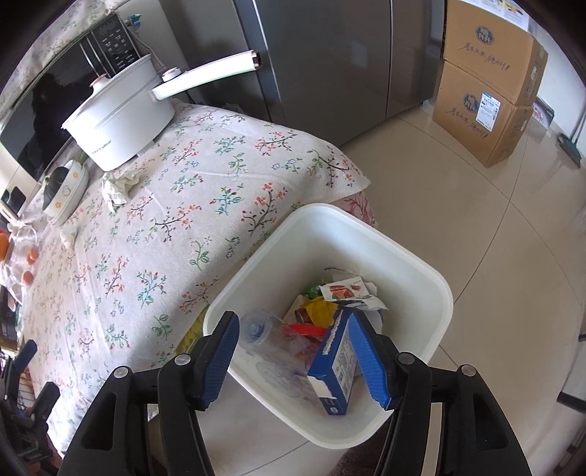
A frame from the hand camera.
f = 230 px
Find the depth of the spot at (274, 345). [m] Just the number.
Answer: 0.283
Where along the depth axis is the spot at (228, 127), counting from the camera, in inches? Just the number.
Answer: 12.0
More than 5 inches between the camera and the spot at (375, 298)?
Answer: Yes
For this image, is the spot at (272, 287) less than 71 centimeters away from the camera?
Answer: Yes
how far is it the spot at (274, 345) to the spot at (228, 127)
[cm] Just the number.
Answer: 33.4
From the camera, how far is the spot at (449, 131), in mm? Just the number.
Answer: 639
